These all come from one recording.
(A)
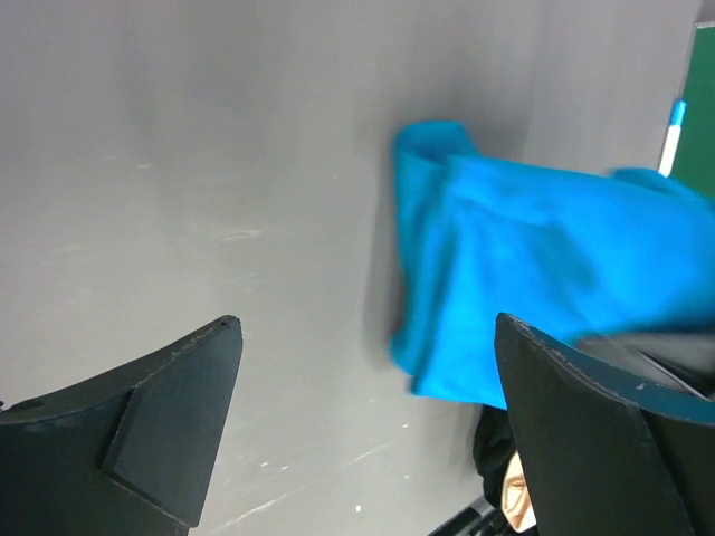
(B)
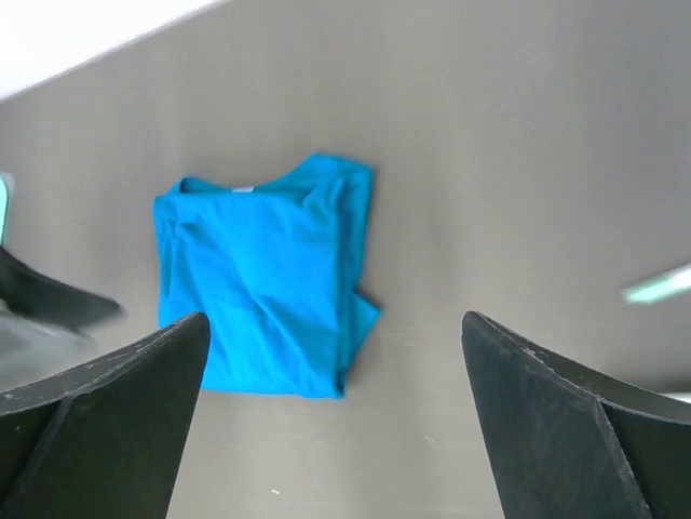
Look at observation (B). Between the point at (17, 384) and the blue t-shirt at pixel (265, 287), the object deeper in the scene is the blue t-shirt at pixel (265, 287).
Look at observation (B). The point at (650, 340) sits 31.7 cm from the camera.
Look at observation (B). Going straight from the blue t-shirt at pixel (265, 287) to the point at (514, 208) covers 22.4 cm.
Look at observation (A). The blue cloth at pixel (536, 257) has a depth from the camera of 27.6 cm.
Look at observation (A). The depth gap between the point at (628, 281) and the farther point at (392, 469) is 16.7 cm.
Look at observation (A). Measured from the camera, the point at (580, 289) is 26.9 cm away.
